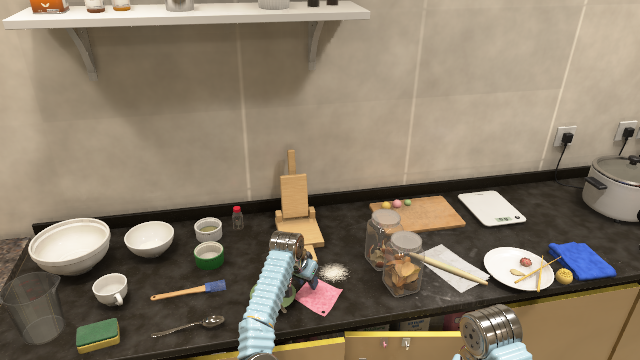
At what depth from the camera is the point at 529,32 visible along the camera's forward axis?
161.0 cm

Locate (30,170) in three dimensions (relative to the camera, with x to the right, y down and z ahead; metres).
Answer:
(-0.912, -0.030, 1.456)

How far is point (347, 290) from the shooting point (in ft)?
4.43

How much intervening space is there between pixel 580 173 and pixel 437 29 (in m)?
0.96

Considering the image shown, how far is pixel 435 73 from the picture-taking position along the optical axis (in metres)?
1.61

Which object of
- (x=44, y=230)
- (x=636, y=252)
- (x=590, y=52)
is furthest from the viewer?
(x=590, y=52)

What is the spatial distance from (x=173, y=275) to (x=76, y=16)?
29.69 inches

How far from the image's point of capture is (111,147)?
147.8cm

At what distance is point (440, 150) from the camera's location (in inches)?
69.47

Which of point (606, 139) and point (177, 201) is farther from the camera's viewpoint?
point (606, 139)

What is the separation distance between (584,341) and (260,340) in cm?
116.6

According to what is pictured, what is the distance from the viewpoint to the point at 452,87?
164.6 centimetres

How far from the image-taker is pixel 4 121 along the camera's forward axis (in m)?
1.37

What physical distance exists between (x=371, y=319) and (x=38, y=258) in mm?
947

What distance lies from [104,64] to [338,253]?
35.96 inches

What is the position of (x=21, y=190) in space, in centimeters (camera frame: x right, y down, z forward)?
(-95.6, 3.4, 148.0)

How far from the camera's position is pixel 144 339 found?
1.18 meters

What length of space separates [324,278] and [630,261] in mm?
988

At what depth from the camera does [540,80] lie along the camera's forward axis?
171.4cm

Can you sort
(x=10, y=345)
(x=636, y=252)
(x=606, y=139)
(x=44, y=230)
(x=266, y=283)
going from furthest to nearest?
(x=606, y=139)
(x=636, y=252)
(x=44, y=230)
(x=10, y=345)
(x=266, y=283)

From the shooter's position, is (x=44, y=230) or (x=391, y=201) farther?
(x=391, y=201)

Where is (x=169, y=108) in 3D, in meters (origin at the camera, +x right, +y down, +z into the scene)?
(-0.476, -0.226, 1.459)
